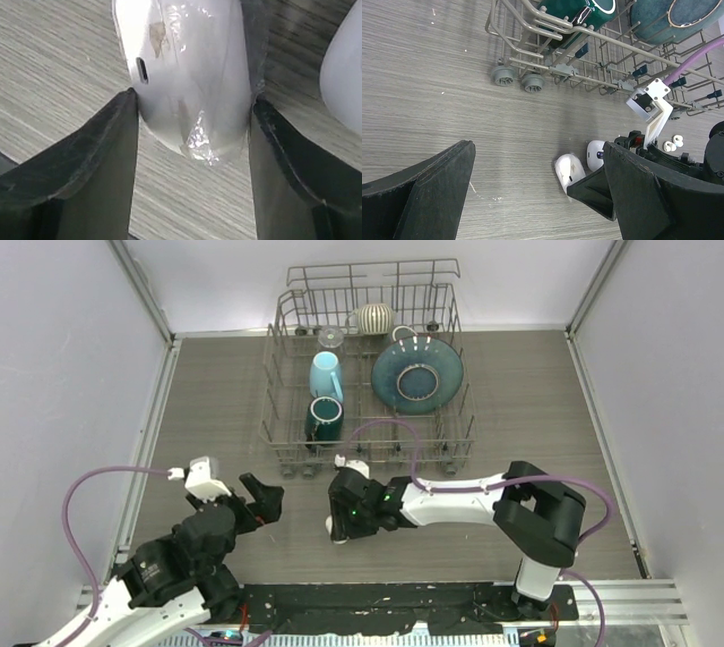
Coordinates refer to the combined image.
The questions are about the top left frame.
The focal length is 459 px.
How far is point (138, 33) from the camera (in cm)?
12.9
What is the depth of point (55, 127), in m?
0.200
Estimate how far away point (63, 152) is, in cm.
9.5
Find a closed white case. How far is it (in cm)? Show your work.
Position in the image: (182, 46)
Edges: (129, 69), (265, 35)
Span in pixels = sqrt((265 - 129)^2 + (69 - 35)^2) = 140 px
True span: about 4.1 cm
Distance = focal length * true span / span in pixels = 459 * 4.1 / 140 = 13.4 cm
